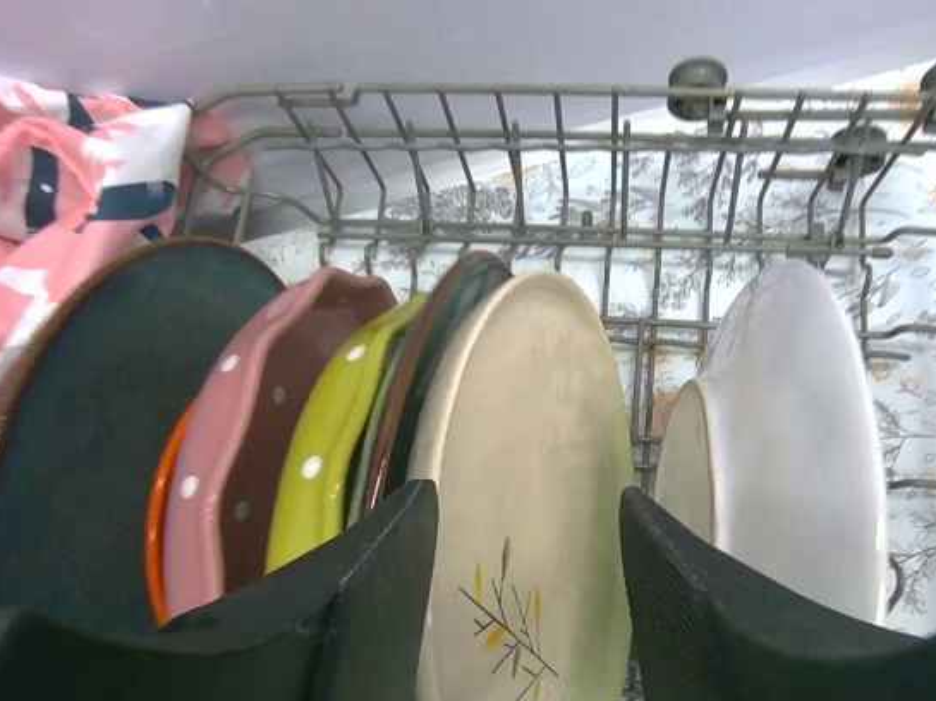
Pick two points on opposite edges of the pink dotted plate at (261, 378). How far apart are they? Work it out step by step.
Real size ≈ 12.4 cm
Edge pixels: (169, 609), (335, 270)
Size in pixels = sqrt((335 - 169)^2 + (609 - 270)^2) = 377 px
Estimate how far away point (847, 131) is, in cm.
33.0
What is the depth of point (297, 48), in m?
0.34
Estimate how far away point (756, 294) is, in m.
0.23
